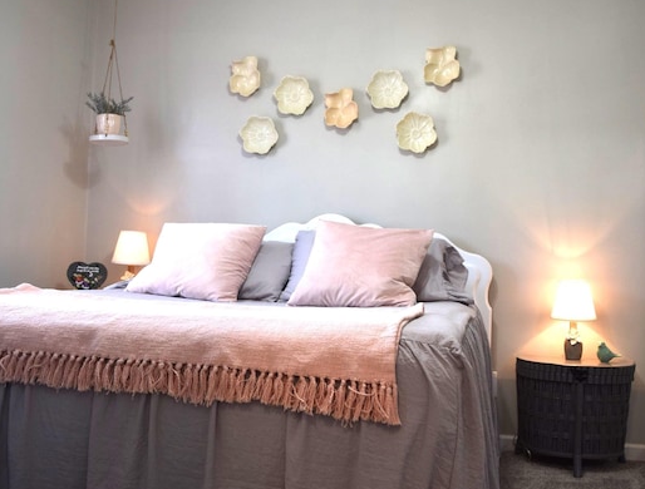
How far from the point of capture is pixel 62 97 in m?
3.79

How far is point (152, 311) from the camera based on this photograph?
1998mm

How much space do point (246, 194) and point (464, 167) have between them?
1246mm

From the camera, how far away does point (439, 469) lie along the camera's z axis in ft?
5.19

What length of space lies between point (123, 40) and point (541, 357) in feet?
10.0

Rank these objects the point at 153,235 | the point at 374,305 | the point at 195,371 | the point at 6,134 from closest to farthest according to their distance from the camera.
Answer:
the point at 195,371
the point at 374,305
the point at 6,134
the point at 153,235

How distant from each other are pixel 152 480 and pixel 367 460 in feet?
1.90

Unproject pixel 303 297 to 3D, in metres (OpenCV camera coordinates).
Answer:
(-0.08, 0.23, 2.82)

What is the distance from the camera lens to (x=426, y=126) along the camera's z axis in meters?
3.59

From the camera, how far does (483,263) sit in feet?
11.2

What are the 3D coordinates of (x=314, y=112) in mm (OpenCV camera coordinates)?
(-47, -755, 3757)

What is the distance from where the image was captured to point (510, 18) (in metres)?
3.55

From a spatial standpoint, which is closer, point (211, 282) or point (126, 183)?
point (211, 282)

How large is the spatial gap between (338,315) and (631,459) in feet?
6.90

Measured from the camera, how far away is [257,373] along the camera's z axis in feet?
5.55

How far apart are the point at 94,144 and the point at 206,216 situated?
34.5 inches

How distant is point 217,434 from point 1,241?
85.7 inches

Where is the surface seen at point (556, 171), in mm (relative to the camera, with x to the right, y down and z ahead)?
(1218, -382, 3474)

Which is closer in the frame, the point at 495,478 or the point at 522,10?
the point at 495,478

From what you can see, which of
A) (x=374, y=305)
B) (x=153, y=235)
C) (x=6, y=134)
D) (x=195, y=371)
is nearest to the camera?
(x=195, y=371)

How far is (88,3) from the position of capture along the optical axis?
4037 mm

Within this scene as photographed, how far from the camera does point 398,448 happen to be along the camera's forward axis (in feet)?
5.20

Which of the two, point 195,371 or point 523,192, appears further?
point 523,192
